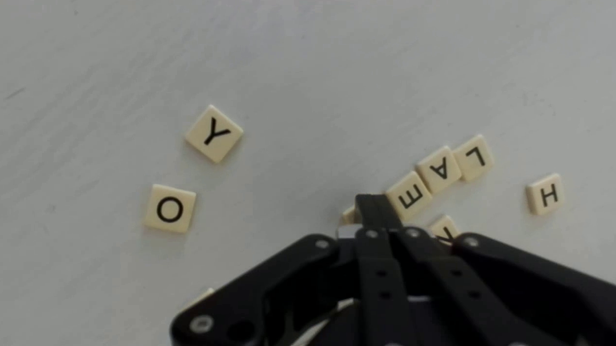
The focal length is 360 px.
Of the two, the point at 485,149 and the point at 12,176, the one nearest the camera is the point at 12,176.
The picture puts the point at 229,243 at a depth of 16.8 centimeters.
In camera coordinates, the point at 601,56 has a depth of 19.4 centimeters.
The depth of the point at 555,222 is 20.6 centimeters.
